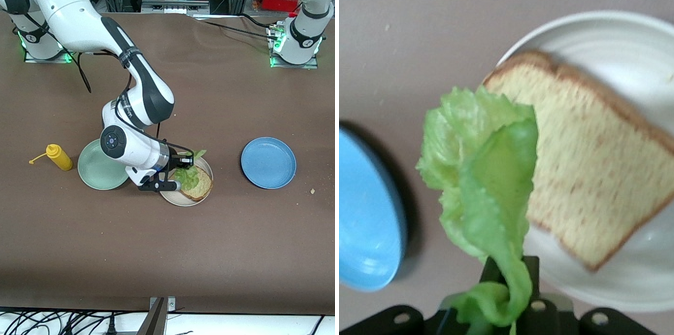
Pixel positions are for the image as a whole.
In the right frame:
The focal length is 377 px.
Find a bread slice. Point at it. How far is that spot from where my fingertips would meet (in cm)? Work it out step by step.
Where the fingertips would meet: at (514, 279), depth ≈ 16.4 cm
Bread slice: at (600, 170), depth ≈ 24.0 cm
Forward = object depth - fingertip depth = 24.0 - 16.4 = 7.6 cm
Right of the fingertips ≈ 5.0 cm
Down from the fingertips ≈ -4.2 cm
Total distance = sqrt(forward^2 + right^2 + down^2) = sqrt(7.6^2 + 5.0^2 + (-4.2)^2) = 10.0 cm
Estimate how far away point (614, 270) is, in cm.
27.4
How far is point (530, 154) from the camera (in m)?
0.14
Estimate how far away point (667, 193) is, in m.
0.23
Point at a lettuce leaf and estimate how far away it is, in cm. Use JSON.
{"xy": [481, 174], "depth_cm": 13.1}
